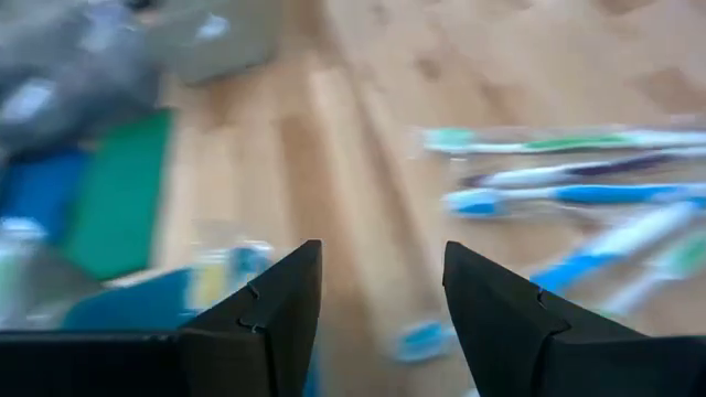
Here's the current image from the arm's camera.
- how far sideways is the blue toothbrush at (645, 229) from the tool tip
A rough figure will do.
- 6 inches right
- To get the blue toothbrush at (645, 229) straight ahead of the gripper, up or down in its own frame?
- Down
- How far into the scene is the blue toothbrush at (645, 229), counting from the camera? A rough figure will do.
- 8 inches
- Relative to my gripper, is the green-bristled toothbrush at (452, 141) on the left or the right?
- Right
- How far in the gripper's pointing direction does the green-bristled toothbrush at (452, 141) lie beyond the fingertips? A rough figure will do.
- 7 inches
